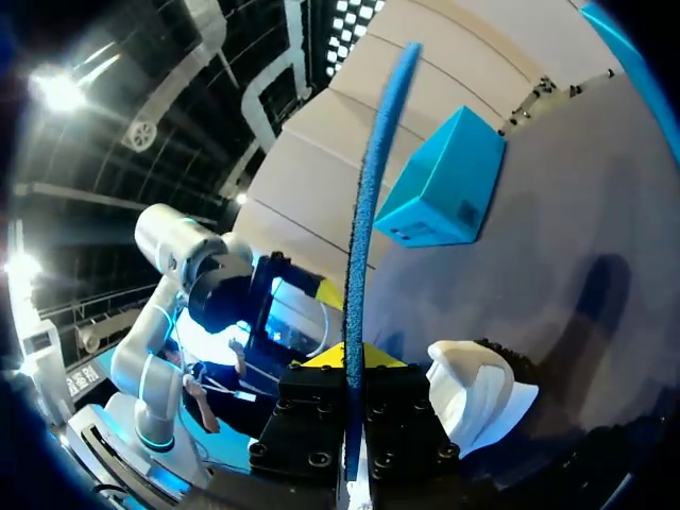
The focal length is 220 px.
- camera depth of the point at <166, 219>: 0.25 metres
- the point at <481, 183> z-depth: 0.39 metres
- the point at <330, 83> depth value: 1.81 metres
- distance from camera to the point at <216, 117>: 3.20 metres
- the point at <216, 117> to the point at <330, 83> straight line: 3.12 metres
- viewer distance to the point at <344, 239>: 1.94 metres
